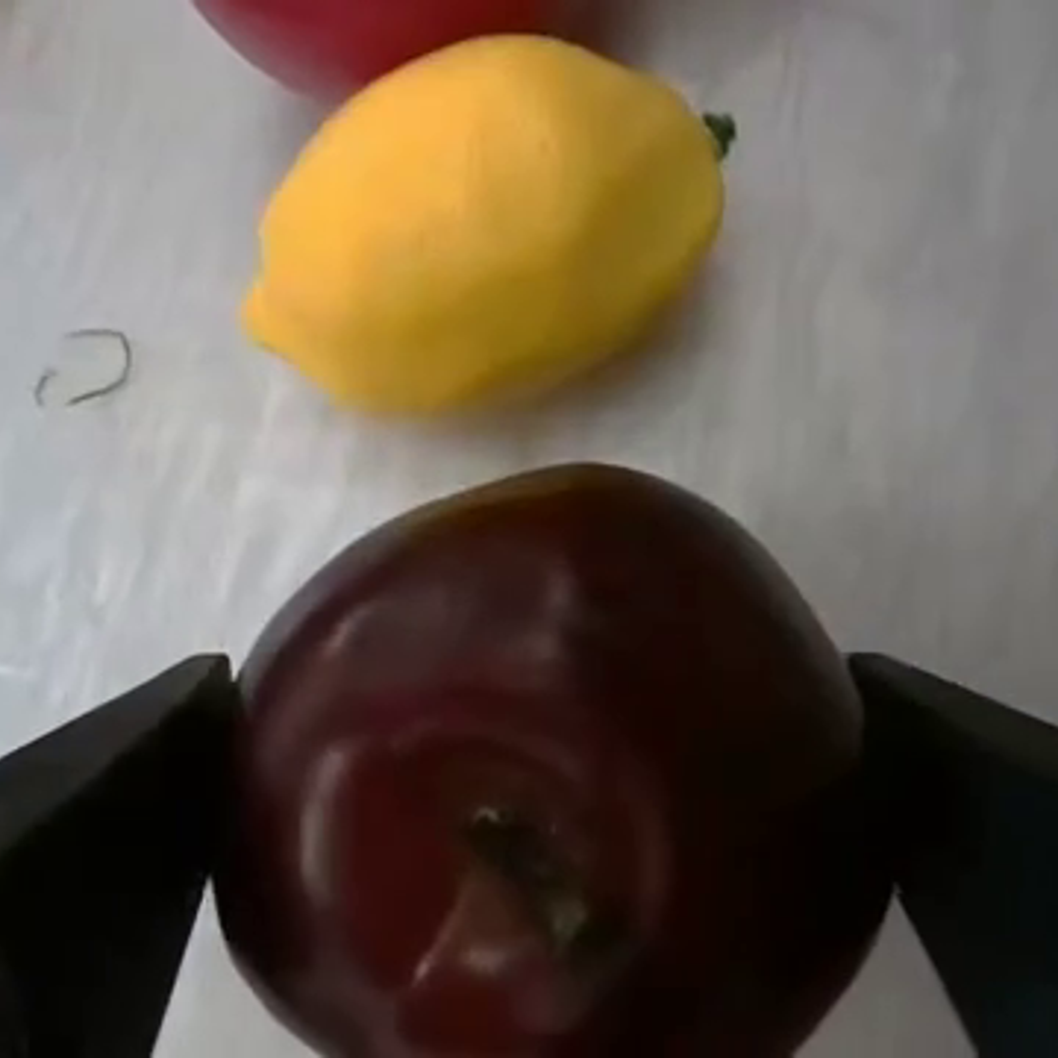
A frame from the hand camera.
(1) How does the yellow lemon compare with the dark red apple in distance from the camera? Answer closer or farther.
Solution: Farther.
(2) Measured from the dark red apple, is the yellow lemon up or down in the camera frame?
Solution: Up.
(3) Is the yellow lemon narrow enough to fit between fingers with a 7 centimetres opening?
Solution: Yes.
